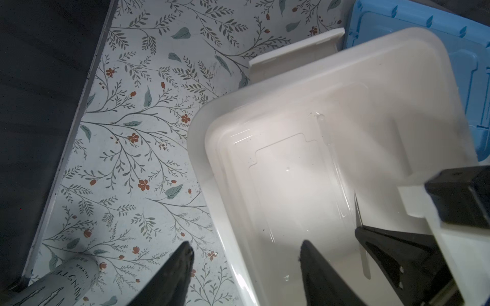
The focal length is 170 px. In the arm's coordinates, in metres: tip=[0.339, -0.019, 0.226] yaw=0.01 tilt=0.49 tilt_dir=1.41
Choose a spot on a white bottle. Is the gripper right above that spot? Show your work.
White bottle: pixel (67, 283)
Where the gripper would land: (232, 186)
Error right in the image ≈ -0.226 m
Error up in the image ≈ -0.113 m
Image right, in the arm's axes = (cos(yaw), sin(yaw)) = (cos(0.01), sin(0.01)) = (1.000, 0.010)
Image up, in the arm's axes = (-sin(yaw), cos(yaw)) = (-0.010, 1.000)
Move = error right * image right + error up * image up = -0.226 * (1.000, 0.010) + (-0.113) * (-0.010, 1.000) = (-0.225, -0.115) m
Target = tip + move = (0.339, -0.019) + (-0.225, -0.115) = (0.114, -0.134) m
Length of the move = sqrt((-0.225)^2 + (-0.115)^2) = 0.253 m
Lined up (within 0.02 m)? 0.253 >= 0.02, so no
